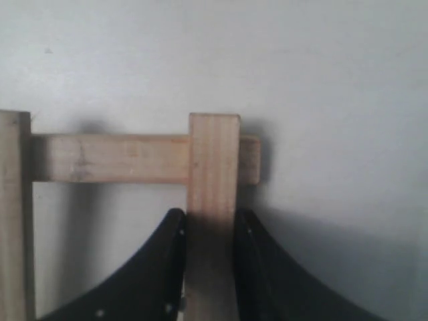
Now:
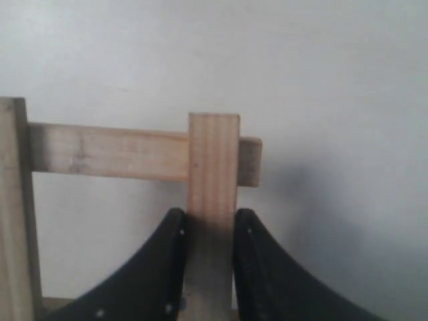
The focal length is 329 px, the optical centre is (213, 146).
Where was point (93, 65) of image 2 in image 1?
[225, 30]
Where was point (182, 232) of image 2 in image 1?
on the gripper
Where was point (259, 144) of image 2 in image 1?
moved
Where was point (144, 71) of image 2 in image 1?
[302, 20]
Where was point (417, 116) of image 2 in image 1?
out of view
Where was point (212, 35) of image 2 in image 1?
out of view
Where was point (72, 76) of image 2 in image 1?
[197, 54]
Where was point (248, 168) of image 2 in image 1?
moved
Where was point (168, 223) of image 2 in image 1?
on the gripper
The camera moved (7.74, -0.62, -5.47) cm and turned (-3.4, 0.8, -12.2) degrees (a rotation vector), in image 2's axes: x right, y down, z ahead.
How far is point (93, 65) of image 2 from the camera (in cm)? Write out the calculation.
Same point in image 1: (225, 30)
Lens distortion: small
With the camera's turn undone = (225, 30) rotated by (3.4, -0.8, 12.2) degrees = (248, 13)
Parallax in x = 248 - 93 = 155 px
Pixels from centre = 248 - 213 = 35 px
Depth = (focal length · move right - pixels from centre · move ahead) / parallax = (329 · 7.74 - 35 · (-5.47)) / 155 = (2546.46 - (-191.45)) / 155 = 2737.91 / 155 = 17.7 cm
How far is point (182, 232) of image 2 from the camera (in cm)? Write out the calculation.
Same point in image 1: it moves with the camera, so can't triangulate
Estimated depth ≈ 9.6 cm
